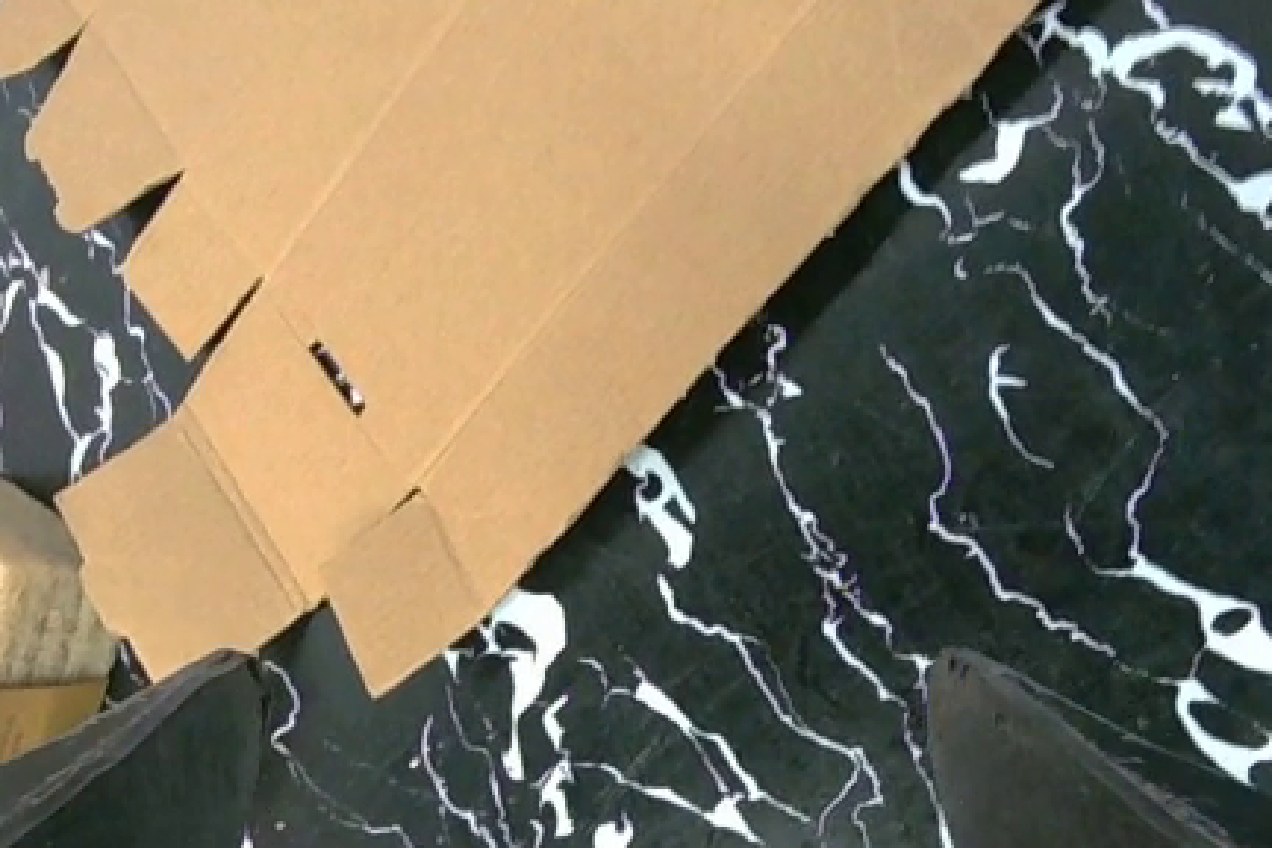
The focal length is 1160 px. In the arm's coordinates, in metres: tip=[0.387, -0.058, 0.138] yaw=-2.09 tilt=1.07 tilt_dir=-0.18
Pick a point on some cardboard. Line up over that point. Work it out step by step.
Cardboard: at (504, 98)
Spot straight below the gripper: (900, 671)
Gap right in the picture ≈ -0.098 m
Gap up in the picture ≈ 0.154 m
Picture right, in the arm's axes = (cos(yaw), sin(yaw)) = (cos(-2.09), sin(-2.09)) = (-0.496, -0.868)
Picture up, in the arm's axes = (-sin(yaw), cos(yaw)) = (0.868, -0.496)
Move = gap right × picture right + gap up × picture up = -0.098 × (-0.496, -0.868) + 0.154 × (0.868, -0.496) = (0.182, 0.009) m
Target = tip + move = (0.387, -0.058) + (0.182, 0.009) = (0.569, -0.049) m
Length of the move = √(0.182² + 0.009²) = 0.182 m
Lined up to begin with (within 0.02 m)? 0.182 ≥ 0.02, so no
